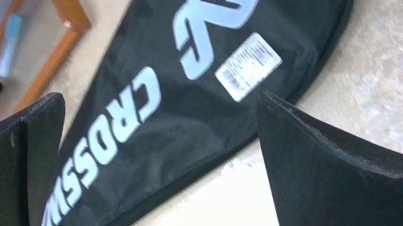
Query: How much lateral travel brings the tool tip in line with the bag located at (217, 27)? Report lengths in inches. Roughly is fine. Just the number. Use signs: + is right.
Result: 2
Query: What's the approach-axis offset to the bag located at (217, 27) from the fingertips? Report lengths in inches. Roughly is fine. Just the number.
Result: 6
